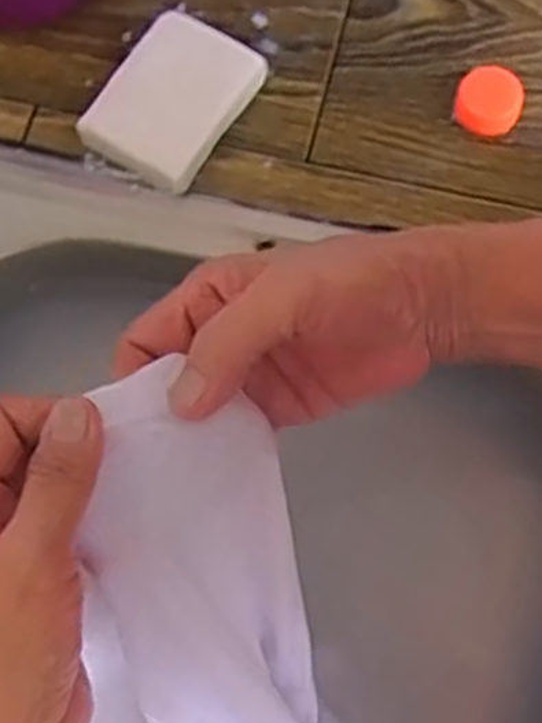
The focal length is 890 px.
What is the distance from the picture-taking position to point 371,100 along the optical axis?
18.15 inches

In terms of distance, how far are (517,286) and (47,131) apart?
0.257 metres

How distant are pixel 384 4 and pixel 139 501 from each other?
310 millimetres

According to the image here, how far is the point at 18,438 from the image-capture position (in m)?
0.294

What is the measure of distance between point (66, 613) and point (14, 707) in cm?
2.9

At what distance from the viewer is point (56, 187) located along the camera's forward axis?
455 millimetres

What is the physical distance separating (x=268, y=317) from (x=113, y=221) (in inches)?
6.81

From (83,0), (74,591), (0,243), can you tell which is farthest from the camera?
(83,0)

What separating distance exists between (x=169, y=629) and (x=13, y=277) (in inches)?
8.33

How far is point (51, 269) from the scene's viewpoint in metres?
0.450

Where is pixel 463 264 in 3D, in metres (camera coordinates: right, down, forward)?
(0.070, -0.035, 0.325)

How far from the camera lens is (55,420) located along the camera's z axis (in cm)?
28.8

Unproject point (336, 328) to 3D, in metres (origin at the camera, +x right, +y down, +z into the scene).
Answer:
(0.023, -0.011, 0.310)

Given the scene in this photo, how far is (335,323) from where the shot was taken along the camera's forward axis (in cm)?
30.8

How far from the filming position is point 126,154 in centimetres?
44.3

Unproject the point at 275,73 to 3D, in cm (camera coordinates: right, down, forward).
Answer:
(0.3, -14.4, 47.0)

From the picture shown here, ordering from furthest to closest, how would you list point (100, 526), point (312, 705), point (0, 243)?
point (0, 243) → point (312, 705) → point (100, 526)

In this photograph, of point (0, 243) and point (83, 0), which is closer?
point (0, 243)

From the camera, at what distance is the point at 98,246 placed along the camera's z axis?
0.444 m

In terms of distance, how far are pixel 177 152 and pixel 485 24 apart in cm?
17.3

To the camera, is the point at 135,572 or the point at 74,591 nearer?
the point at 74,591

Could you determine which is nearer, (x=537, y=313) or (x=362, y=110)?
(x=537, y=313)

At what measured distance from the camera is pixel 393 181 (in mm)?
444
